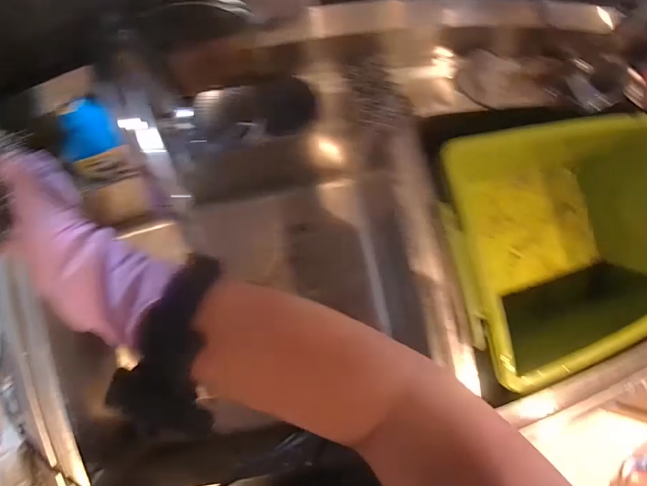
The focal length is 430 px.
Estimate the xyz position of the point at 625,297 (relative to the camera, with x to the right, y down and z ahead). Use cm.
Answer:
(63.4, 10.5, 73.9)

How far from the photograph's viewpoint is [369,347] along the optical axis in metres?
0.211

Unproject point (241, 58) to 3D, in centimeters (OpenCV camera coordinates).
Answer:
(-8.7, -19.8, 42.4)

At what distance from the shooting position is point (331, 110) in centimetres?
55.4

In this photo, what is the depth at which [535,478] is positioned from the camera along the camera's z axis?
0.166 metres

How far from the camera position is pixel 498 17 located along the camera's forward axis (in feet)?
1.652

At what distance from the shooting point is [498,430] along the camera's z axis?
18.8 cm

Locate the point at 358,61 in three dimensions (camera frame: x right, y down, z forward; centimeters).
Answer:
(4.5, -24.1, 53.6)

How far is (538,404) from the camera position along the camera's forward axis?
1.659 feet

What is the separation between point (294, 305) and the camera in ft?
0.737

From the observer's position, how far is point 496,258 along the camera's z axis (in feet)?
2.583

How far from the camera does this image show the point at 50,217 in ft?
0.791
